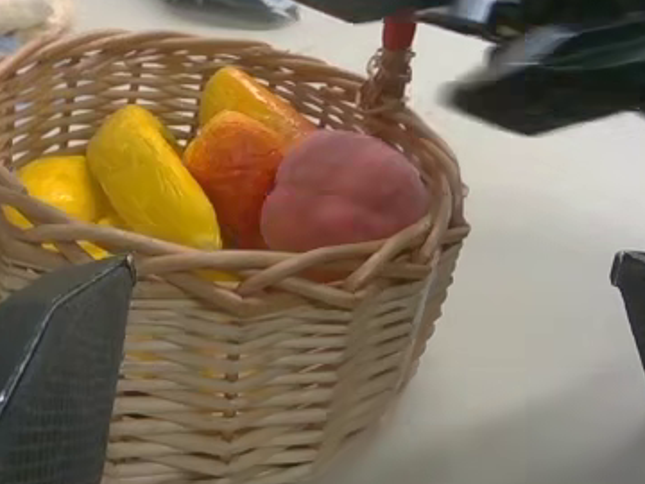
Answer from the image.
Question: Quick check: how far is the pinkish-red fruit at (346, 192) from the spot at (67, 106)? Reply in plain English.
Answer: distance from the pinkish-red fruit at (346, 192) to the spot at (67, 106) is roughly 14.6 cm

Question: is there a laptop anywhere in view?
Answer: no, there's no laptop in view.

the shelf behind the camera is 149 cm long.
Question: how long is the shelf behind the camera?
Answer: 149 cm

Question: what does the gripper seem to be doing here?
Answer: it looks like it's putting fruit into a basket or taking it out.

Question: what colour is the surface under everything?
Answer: the surface is white.

